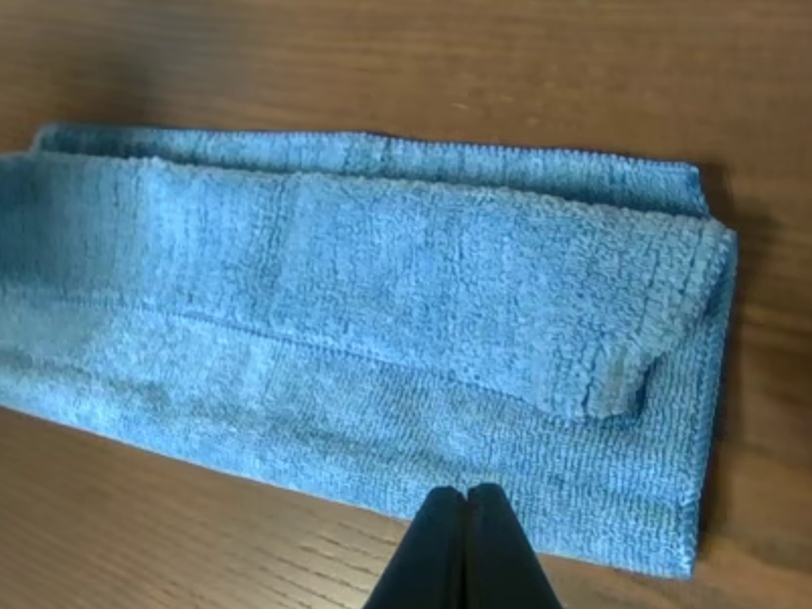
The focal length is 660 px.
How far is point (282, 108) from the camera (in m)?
0.26
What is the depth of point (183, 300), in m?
0.24
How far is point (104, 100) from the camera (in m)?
0.30
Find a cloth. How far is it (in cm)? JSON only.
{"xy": [371, 318], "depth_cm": 20.8}
